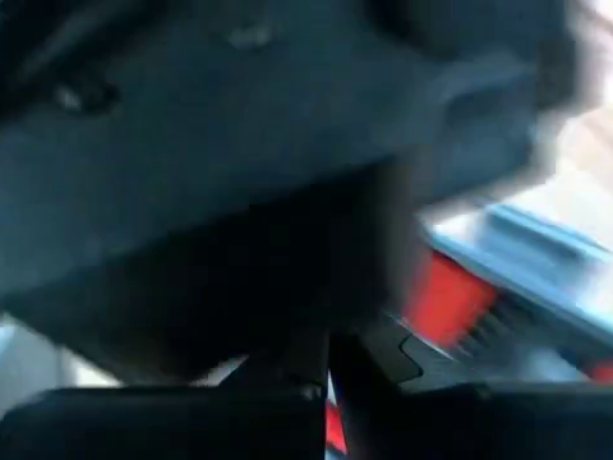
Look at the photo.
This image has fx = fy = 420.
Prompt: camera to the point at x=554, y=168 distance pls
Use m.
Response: About 0.172 metres

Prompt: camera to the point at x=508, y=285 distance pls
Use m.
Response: About 0.160 metres

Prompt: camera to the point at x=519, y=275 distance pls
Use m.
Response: About 0.154 metres

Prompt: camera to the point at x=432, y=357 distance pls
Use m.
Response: About 0.067 metres

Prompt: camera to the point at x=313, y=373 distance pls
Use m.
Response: About 0.062 metres

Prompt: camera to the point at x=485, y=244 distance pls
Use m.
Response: About 0.162 metres

